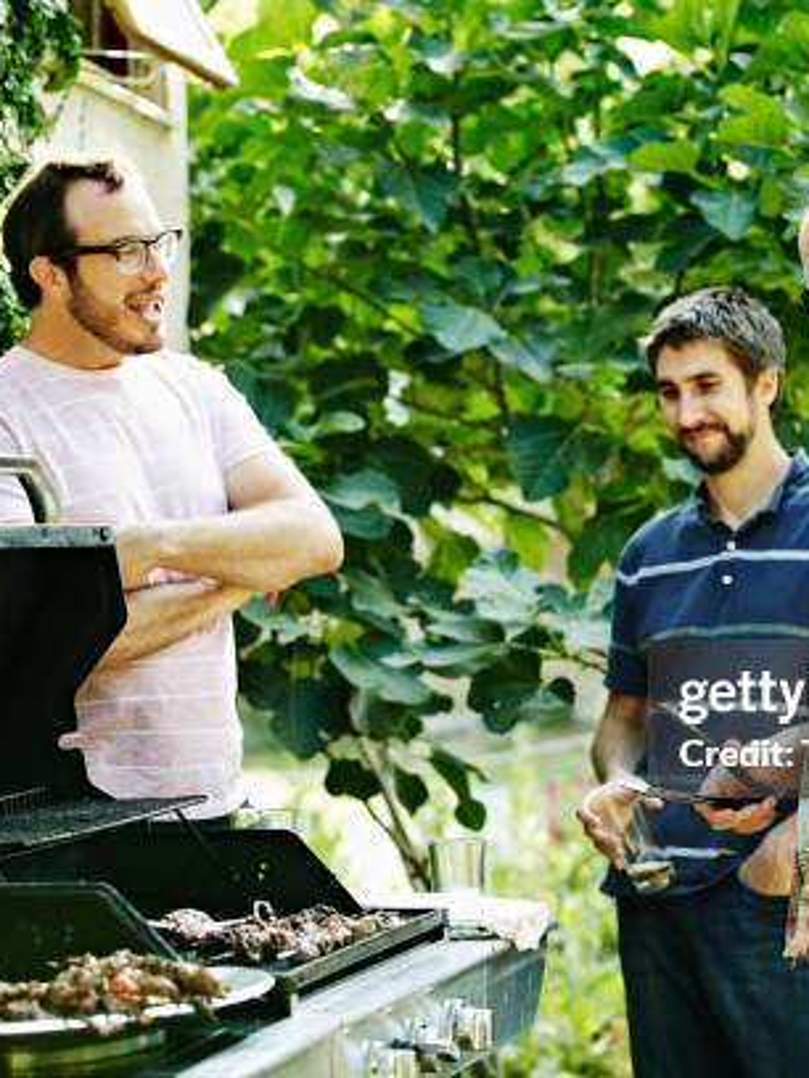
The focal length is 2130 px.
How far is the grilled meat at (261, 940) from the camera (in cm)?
262.1
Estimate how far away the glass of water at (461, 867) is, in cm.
344.9
